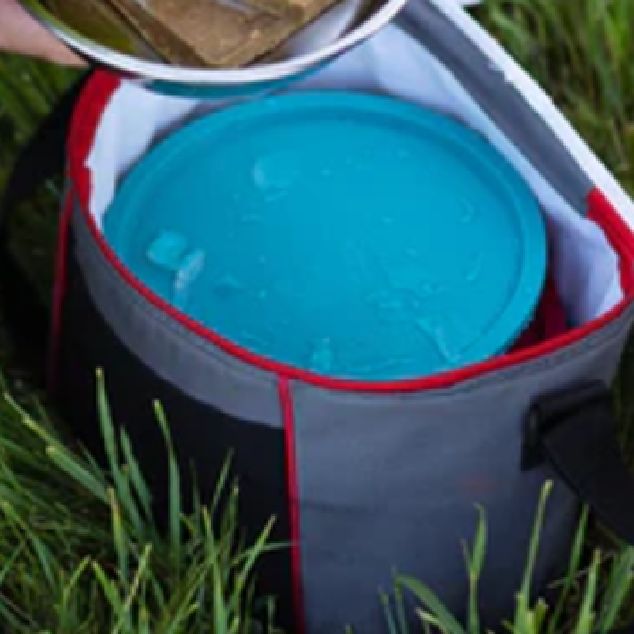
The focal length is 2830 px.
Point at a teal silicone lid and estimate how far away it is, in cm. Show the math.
Pixel: (338, 234)
Opposite edges: (115, 199), (547, 268)
Size in the image = sqrt((547 - 115)^2 + (268 - 199)^2) = 437 px
Physical size: about 17.8 cm
Depth = focal length * physical size / size in the image = 2830 * 17.8 / 437 = 115.3 cm
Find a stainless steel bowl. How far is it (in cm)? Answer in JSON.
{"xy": [334, 29], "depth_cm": 111.4}
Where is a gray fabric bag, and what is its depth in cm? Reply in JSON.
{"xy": [408, 440], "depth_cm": 103.3}
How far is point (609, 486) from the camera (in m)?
1.034
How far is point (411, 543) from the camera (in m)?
1.061
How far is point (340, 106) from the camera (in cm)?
120.4
